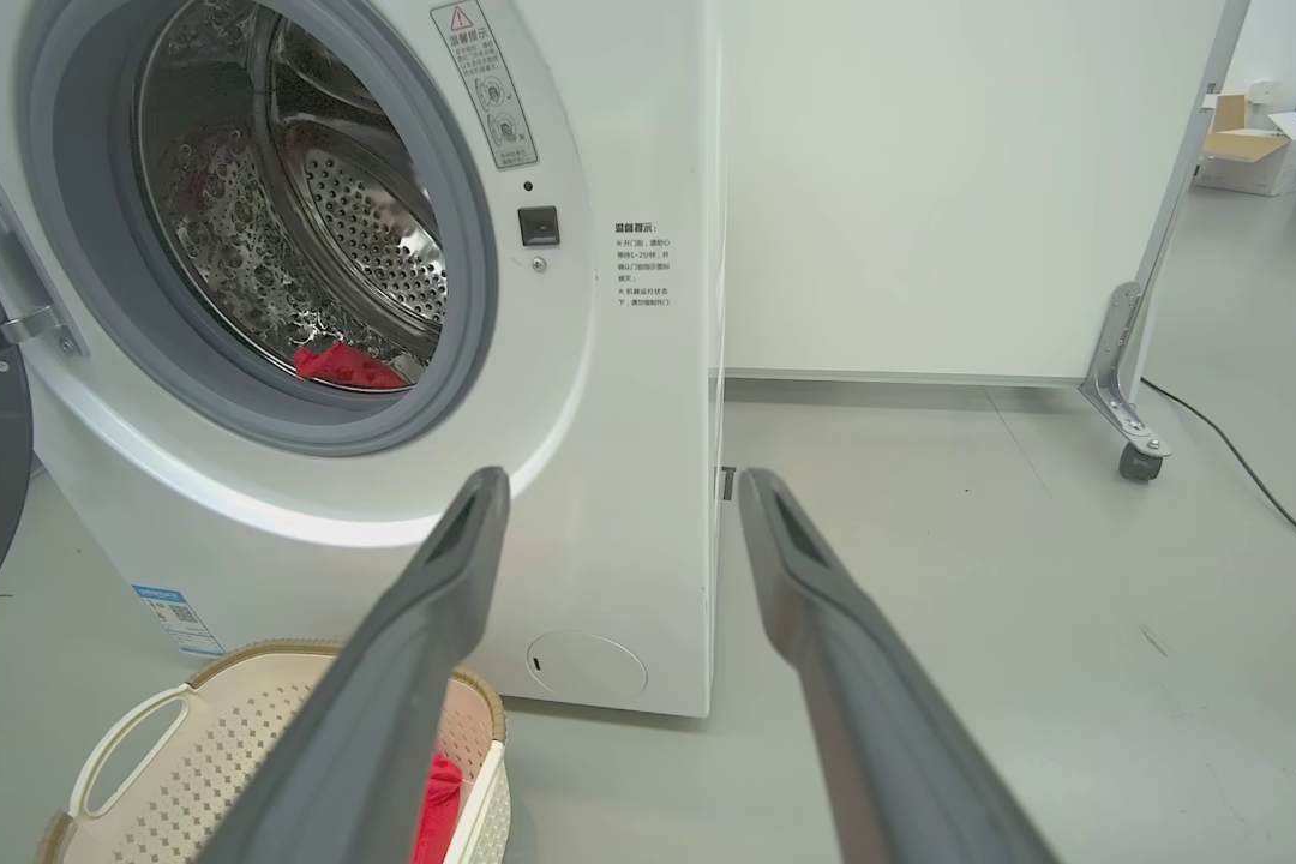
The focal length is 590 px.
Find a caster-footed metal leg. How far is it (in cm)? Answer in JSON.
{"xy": [1147, 448], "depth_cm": 75.9}
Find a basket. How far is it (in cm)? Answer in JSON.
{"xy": [150, 826], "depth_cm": 42.9}
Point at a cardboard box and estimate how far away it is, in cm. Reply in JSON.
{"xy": [1239, 172], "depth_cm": 196.5}
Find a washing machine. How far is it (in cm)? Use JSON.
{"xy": [283, 250], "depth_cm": 70.5}
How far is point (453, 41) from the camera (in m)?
0.285
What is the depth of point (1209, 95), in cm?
62.6
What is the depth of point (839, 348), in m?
0.930
